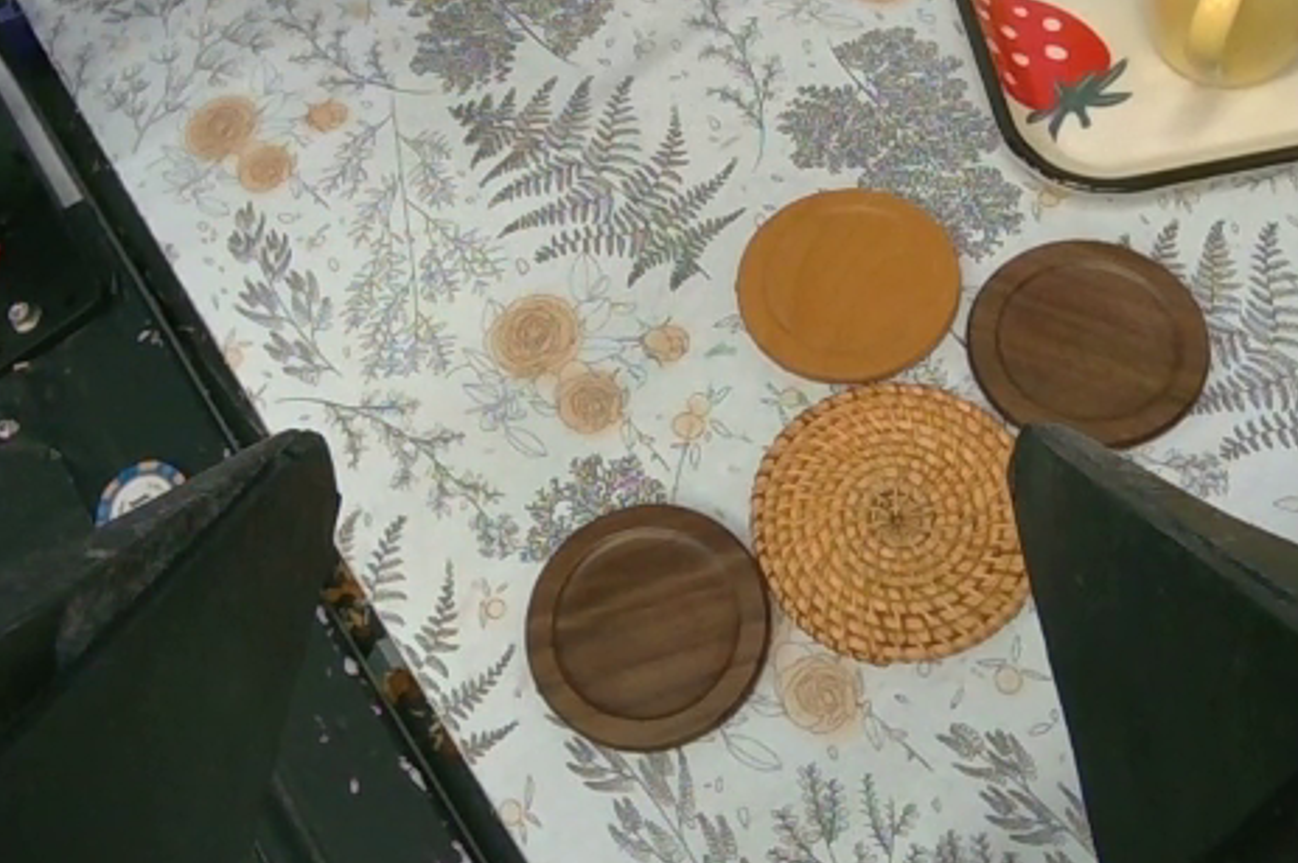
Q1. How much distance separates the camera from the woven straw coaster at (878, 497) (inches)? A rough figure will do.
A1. roughly 18 in

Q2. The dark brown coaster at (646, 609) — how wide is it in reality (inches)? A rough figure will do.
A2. roughly 3 in

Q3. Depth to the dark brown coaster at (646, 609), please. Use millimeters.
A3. roughly 444 mm

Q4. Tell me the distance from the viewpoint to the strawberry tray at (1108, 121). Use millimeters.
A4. roughly 515 mm

